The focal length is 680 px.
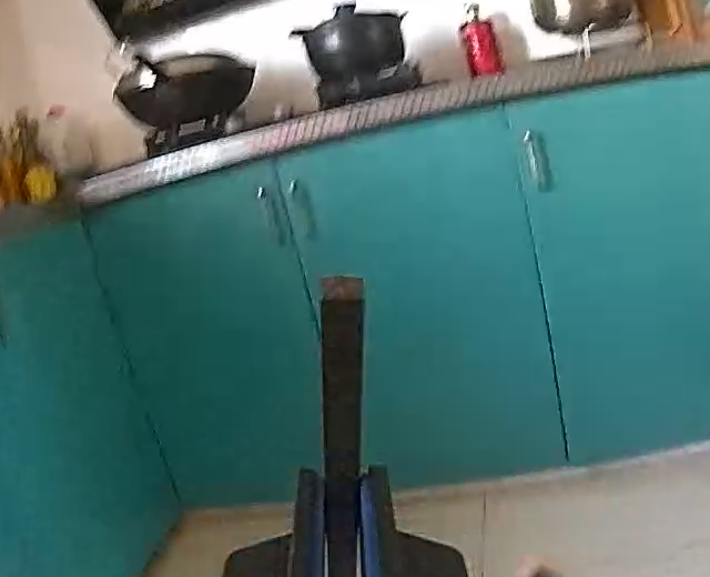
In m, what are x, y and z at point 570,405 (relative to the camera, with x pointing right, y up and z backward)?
(0.412, -0.220, -1.243)

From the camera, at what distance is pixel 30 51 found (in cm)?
174.5

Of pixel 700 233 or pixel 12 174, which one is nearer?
pixel 700 233

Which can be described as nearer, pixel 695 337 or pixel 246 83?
pixel 695 337

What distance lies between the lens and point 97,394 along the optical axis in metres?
1.245

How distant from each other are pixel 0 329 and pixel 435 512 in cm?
88.4

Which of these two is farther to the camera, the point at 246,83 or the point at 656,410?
the point at 246,83

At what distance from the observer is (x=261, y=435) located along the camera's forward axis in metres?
1.372

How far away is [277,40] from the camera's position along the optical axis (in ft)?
5.313

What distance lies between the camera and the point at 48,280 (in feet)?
3.819

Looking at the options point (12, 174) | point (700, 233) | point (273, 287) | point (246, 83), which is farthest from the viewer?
point (12, 174)

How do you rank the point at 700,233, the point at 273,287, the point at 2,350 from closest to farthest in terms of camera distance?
the point at 2,350 → the point at 700,233 → the point at 273,287

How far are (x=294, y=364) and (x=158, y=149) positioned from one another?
570 mm

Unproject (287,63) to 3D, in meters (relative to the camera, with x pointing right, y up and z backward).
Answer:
(-0.165, 0.557, -1.622)

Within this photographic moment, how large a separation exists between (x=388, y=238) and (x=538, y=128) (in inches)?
12.94

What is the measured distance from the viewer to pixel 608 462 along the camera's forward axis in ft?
4.144

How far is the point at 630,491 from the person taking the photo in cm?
119.5

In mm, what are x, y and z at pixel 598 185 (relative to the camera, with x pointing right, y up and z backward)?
(422, 180, -1124)

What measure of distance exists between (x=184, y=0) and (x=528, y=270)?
1.087m

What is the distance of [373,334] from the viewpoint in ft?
4.172

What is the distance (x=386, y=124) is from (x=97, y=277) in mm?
655

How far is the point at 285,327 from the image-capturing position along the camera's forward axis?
4.256 ft

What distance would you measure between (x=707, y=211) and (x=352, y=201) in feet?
2.107
